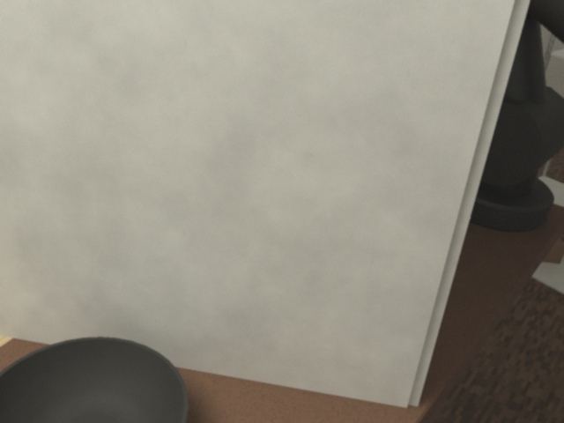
Q1. Give me the range from the camera to the spot at pixel (x=400, y=23).
A) 15.9 cm
B) 7.3 cm
C) 75.1 cm
D) 34.5 cm
A1. D

Q2. Camera-wise, the spot at pixel (x=347, y=382) or the spot at pixel (x=182, y=417), which is closer?
A) the spot at pixel (x=182, y=417)
B) the spot at pixel (x=347, y=382)
A2. A

Q3. Camera distance of the spot at pixel (x=377, y=223)?
A) 40.9 cm
B) 83.7 cm
C) 58.5 cm
A3. A

Q4. Give the depth of the spot at pixel (x=341, y=236) relative to the camera.
A) 41.8 cm
B) 91.6 cm
A4. A

Q5. For this image, determine the depth of the spot at pixel (x=373, y=341).
A) 95.8 cm
B) 45.8 cm
C) 200.4 cm
D) 419.2 cm
A5. B

Q6. If I'm looking through this camera, how far away is the spot at pixel (x=38, y=159)?
A) 159.2 cm
B) 307.8 cm
C) 82.3 cm
D) 42.6 cm
A6. D

Q7. What is the distance between the spot at pixel (x=341, y=236) and the spot at pixel (x=182, y=417), measured point to point?
A) 30.7 cm
B) 16.1 cm
A7. B

Q8. I'd like to know the distance between the spot at pixel (x=377, y=223) and the spot at pixel (x=400, y=23).
A) 57.0 cm
B) 27.4 cm
C) 13.1 cm
D) 118.7 cm
A8. C

